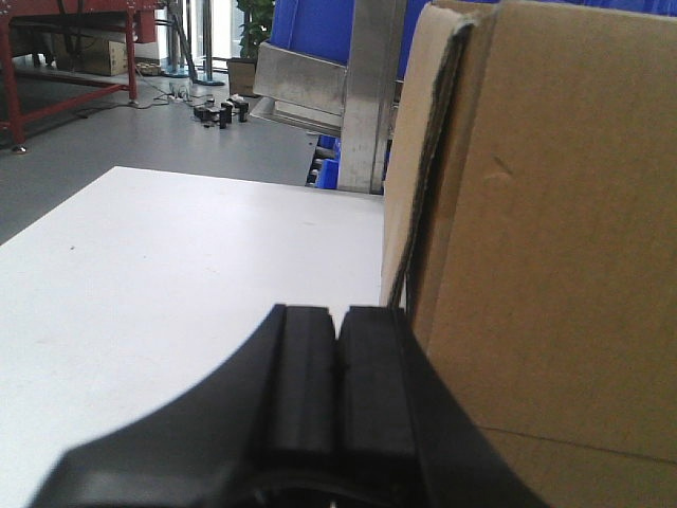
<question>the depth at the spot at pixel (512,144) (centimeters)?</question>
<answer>about 14 cm</answer>
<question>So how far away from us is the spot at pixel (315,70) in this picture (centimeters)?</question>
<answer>about 70 cm</answer>
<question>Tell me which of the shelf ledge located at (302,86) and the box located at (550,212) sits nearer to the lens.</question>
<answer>the box</answer>
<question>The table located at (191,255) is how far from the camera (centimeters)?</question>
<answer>about 53 cm</answer>
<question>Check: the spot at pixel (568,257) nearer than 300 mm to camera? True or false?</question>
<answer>true</answer>
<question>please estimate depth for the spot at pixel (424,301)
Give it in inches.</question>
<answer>about 7 in</answer>
